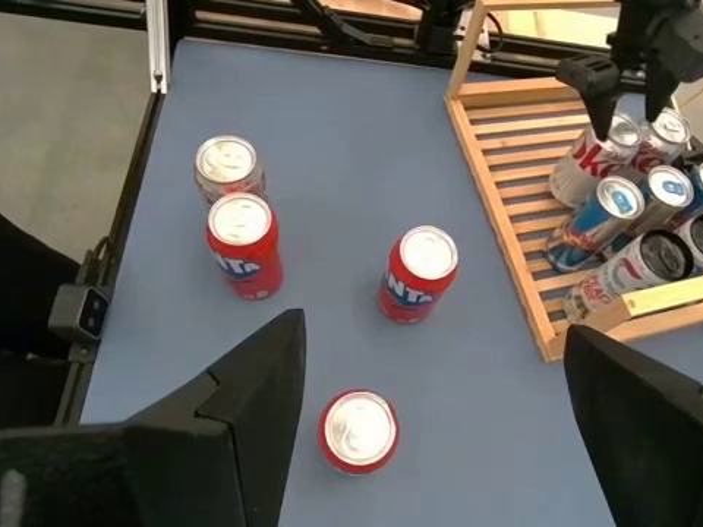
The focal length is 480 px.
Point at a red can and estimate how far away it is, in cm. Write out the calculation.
Location: (242, 218)
Opposite edges: (211, 250), (276, 243)
Apparent size = √((276 − 211)² + (250 − 243)²) = 65 px
Physical size ≈ 5.7 cm
Depth = focal length × physical size ÷ apparent size = 480 × 5.7 ÷ 65 = 42.1 cm
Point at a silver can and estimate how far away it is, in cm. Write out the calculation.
Location: (596, 158)
Opposite edges: (555, 197), (631, 121)
Apparent size = √((631 − 555)² + (197 − 121)²) = 107 px
Physical size ≈ 12.6 cm
Depth = focal length × physical size ÷ apparent size = 480 × 12.6 ÷ 107 = 56.5 cm
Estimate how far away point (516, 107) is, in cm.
69.9
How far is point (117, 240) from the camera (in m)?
0.515
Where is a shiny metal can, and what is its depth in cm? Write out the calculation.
Location: (359, 426)
Opposite edges: (358, 390), (358, 473)
Apparent size = 473 − 390 = 83 px
Physical size ≈ 6.1 cm
Depth = focal length × physical size ÷ apparent size = 480 × 6.1 ÷ 83 = 35.3 cm
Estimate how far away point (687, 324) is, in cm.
57.3
